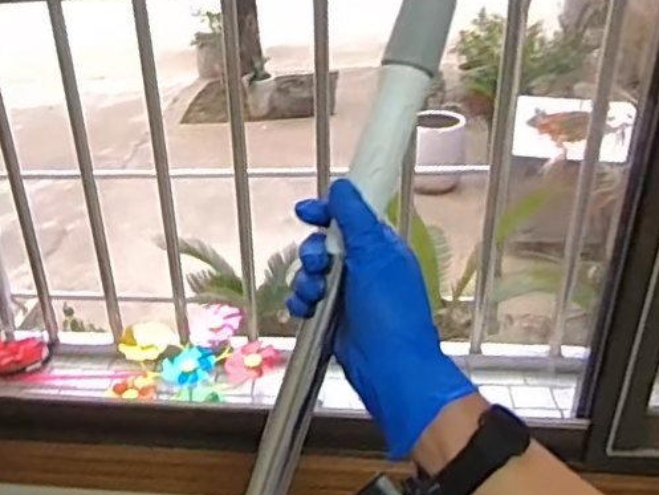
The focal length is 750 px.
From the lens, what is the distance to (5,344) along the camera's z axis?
1269 mm

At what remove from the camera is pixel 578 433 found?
1051mm

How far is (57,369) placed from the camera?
49.83 inches

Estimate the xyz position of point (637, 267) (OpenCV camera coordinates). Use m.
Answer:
(0.351, 0.025, 0.942)

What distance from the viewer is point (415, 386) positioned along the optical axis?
417 millimetres

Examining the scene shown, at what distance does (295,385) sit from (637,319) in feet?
2.051

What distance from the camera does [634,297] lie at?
0.957 meters

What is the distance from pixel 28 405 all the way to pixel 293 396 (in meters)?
0.785

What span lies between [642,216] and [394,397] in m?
0.592

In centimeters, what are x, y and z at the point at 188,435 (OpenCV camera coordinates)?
(-21.9, 29.1, 112.9)

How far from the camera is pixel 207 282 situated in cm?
274.1

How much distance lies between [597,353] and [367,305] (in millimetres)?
677

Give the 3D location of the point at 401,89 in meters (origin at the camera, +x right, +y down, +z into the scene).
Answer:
(0.040, -0.093, 0.460)

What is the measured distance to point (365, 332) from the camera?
432 mm

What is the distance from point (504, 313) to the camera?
8.666 feet

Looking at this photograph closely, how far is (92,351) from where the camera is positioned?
1286 millimetres
